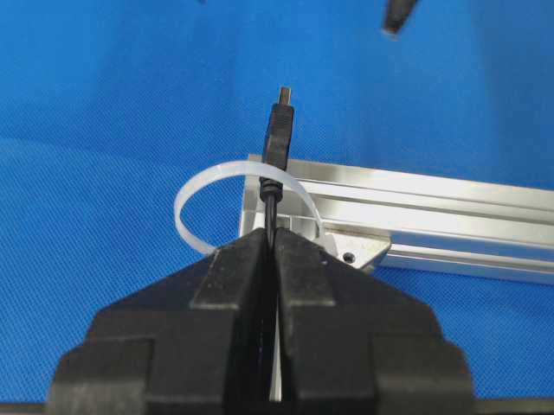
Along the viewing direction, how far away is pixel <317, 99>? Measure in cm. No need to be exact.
29 centimeters

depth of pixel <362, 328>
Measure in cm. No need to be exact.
9 centimeters

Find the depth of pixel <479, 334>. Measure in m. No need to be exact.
0.22 meters

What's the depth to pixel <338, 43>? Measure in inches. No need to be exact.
13 inches

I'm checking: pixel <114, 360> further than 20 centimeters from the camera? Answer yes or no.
no

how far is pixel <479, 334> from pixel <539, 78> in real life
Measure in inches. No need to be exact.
7 inches

